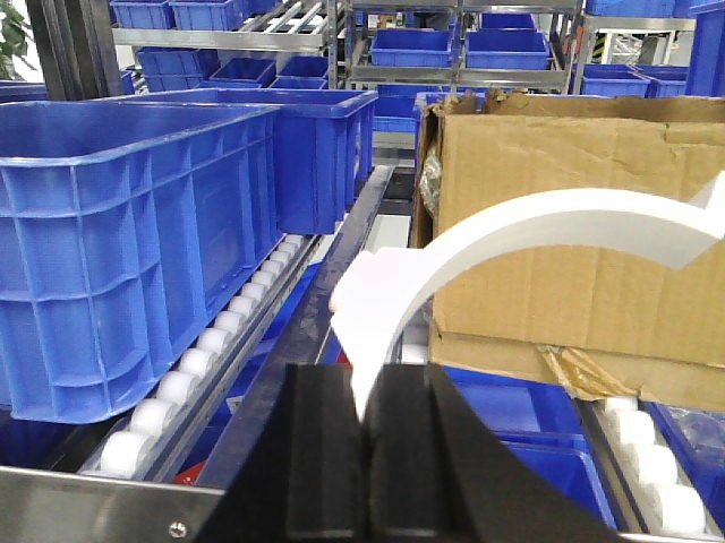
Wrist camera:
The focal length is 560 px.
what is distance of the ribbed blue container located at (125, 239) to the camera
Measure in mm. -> 390
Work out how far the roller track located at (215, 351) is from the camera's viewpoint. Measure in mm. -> 517
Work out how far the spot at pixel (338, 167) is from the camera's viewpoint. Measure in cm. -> 81
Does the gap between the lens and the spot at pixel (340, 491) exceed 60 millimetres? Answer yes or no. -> Yes
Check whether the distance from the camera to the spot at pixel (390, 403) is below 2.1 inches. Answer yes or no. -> No
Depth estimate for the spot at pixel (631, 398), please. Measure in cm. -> 45
